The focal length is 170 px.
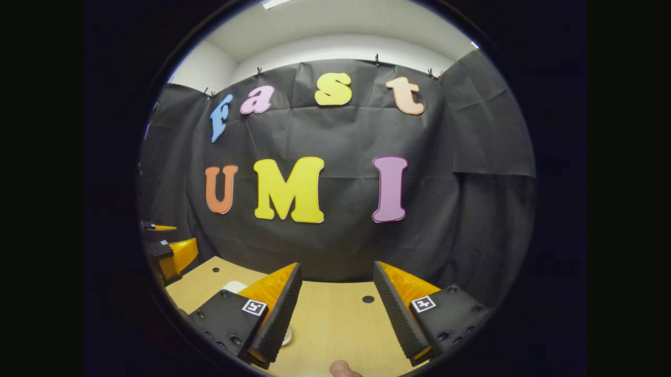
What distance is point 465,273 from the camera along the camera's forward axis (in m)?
0.685

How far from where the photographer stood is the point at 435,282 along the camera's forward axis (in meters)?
0.783

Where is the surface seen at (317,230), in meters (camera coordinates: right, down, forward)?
(-0.071, 0.131, 0.742)

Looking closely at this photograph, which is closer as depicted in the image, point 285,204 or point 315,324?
point 315,324

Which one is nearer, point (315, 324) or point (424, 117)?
point (315, 324)

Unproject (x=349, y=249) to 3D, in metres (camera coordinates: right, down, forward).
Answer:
(0.068, 0.230, 0.747)

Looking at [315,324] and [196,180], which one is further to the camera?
[196,180]

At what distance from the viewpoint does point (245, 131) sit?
74.0 cm

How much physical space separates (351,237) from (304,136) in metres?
0.546

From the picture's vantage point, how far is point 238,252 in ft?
2.697

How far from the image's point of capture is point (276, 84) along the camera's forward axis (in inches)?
27.30

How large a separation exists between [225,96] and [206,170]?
575 millimetres

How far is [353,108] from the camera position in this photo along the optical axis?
2.209 feet

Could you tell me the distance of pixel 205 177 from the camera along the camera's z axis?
2.627ft

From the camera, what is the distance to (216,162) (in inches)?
30.80

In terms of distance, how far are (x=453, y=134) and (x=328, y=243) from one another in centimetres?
90.8

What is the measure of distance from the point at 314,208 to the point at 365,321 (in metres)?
0.582

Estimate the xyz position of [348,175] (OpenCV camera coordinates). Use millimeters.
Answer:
(61, -135, 706)

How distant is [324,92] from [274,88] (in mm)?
297

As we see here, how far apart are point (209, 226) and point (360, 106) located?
110.9cm

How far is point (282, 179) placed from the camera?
2.405 ft
